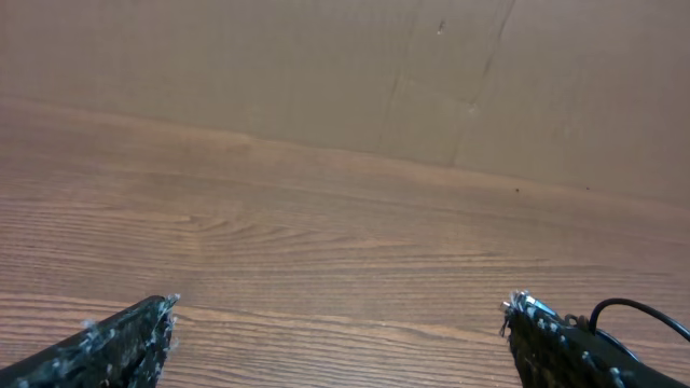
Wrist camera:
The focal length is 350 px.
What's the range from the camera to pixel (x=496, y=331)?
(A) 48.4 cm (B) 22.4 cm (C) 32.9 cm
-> (C) 32.9 cm
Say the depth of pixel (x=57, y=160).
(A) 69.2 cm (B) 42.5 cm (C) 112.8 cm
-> (B) 42.5 cm
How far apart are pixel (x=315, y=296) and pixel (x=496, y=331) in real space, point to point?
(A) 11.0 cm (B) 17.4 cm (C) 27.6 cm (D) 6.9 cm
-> (B) 17.4 cm
